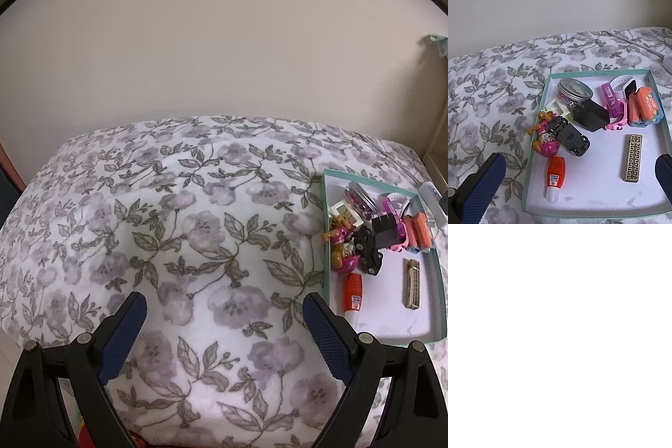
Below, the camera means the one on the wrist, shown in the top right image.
### Along the viewing direction, how far away is the gold patterned bar at 632,157?
Approx. 26.8 cm.

### Please report the distance between the lens and the orange case at 647,105.
Approx. 29.8 cm.

### Longest side of the black toy car at 571,136 — how long?
Approx. 7.6 cm.

### Which one is more in the foreground, the pink doll toy at 547,140 or the floral blanket at 459,100?
The pink doll toy.

